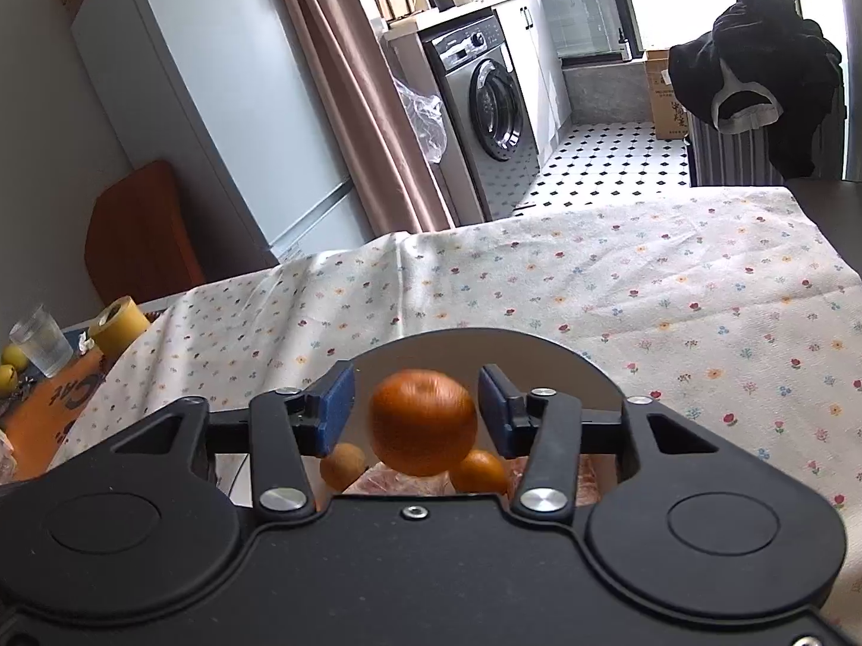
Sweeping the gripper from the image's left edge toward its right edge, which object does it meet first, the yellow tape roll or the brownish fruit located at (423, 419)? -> the yellow tape roll
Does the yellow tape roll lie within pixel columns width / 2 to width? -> no
